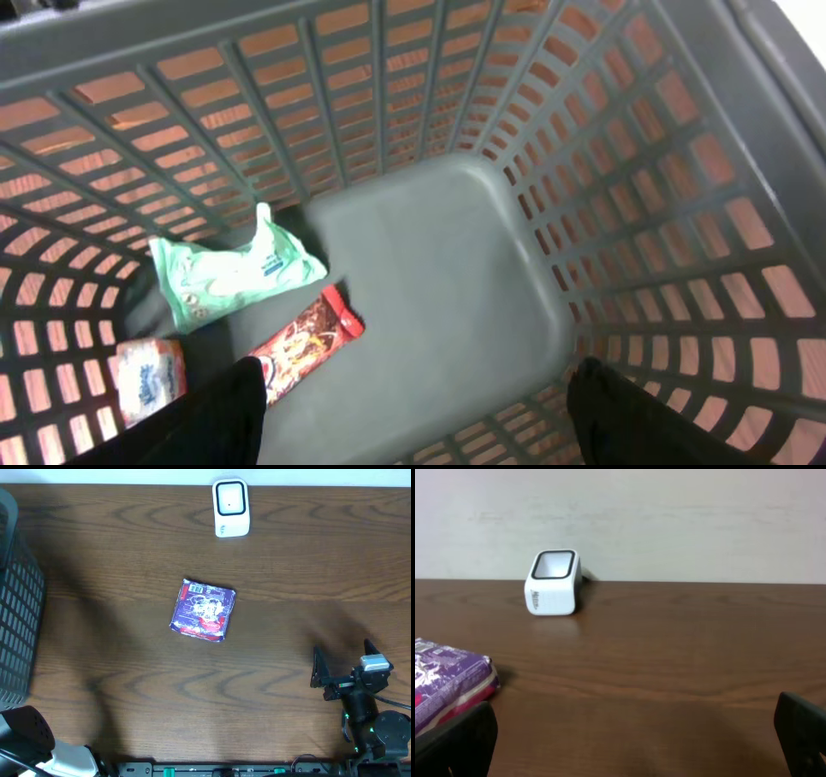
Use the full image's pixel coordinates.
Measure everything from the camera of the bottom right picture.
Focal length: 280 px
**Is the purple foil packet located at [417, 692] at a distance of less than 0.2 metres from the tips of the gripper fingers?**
No.

